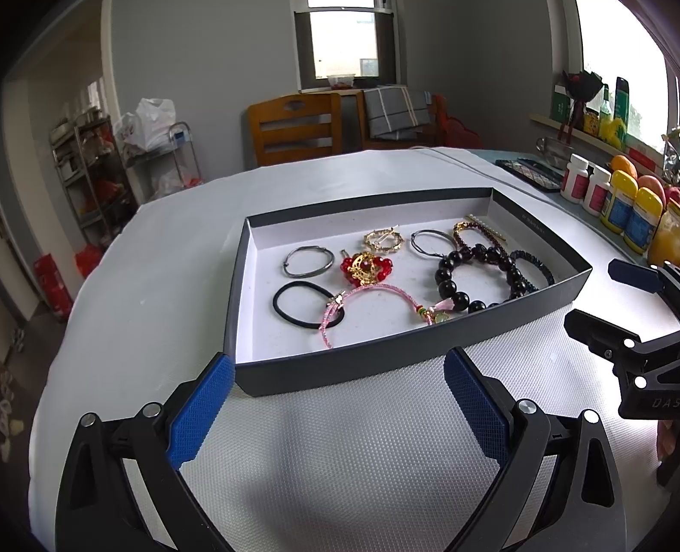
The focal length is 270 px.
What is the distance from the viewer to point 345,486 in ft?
0.345

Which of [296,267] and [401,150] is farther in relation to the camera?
[401,150]

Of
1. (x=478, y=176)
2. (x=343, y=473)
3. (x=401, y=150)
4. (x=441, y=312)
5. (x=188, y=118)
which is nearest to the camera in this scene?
(x=343, y=473)

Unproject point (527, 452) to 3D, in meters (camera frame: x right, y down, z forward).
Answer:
(0.048, 0.045, 0.043)

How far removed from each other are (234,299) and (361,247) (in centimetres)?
13.7

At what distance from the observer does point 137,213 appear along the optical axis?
0.427 meters

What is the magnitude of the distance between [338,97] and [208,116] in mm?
592

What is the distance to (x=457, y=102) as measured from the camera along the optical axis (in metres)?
1.055

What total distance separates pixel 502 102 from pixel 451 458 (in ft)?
4.330

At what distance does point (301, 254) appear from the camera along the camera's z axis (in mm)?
257

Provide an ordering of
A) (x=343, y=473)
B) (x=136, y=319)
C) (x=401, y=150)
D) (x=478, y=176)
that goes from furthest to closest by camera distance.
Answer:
(x=401, y=150), (x=478, y=176), (x=136, y=319), (x=343, y=473)

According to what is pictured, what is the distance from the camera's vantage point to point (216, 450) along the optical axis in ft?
0.393

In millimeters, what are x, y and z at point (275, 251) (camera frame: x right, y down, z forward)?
(-66, -26, 266)

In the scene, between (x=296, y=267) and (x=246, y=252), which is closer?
(x=246, y=252)

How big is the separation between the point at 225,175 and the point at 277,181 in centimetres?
89.6

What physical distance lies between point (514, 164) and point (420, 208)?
1.341ft

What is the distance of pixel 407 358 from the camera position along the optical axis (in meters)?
0.150

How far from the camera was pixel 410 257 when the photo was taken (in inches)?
9.48

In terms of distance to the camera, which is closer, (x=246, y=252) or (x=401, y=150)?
(x=246, y=252)

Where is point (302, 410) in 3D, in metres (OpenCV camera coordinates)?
(-0.022, 0.080, 0.142)

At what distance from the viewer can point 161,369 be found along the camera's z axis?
163 millimetres

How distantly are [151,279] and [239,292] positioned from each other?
16.7cm

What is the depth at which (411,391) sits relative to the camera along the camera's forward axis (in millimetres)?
146
